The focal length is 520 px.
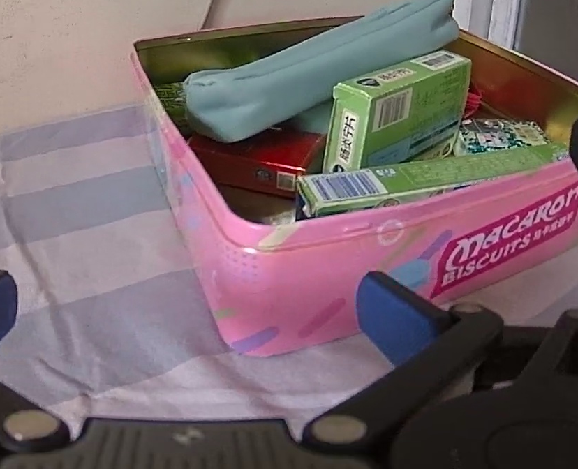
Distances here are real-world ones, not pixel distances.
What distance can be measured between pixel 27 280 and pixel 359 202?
0.173m

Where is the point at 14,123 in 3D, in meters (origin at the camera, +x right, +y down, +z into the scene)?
(-0.229, -0.090, 0.389)

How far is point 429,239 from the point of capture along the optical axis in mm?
212

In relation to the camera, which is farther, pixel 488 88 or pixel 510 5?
pixel 510 5

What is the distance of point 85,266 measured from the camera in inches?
10.32

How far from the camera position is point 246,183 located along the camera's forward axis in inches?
12.67

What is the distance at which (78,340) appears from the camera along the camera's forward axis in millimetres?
222

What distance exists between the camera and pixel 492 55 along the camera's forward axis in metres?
0.397

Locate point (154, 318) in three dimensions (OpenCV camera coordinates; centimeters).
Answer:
(-6.1, 4.0, 23.7)

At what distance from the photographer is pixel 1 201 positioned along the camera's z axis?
305 millimetres

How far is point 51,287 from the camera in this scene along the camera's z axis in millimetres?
246

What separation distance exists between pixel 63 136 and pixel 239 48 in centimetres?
16.5

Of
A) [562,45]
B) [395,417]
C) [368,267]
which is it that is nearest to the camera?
[395,417]

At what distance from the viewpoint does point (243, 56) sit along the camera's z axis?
0.425 meters

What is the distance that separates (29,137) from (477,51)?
385 mm

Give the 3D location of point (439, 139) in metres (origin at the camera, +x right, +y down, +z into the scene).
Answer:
(0.103, -0.060, 0.339)

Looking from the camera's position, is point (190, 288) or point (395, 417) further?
point (190, 288)

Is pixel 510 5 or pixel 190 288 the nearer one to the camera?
pixel 190 288

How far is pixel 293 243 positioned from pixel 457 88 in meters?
0.200

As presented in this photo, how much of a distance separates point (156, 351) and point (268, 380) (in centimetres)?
5.1

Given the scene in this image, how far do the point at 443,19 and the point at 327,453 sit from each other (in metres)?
0.330

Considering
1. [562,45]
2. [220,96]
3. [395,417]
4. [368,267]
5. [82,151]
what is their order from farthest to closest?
[562,45]
[82,151]
[220,96]
[368,267]
[395,417]

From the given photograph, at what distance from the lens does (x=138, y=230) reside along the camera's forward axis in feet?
0.952
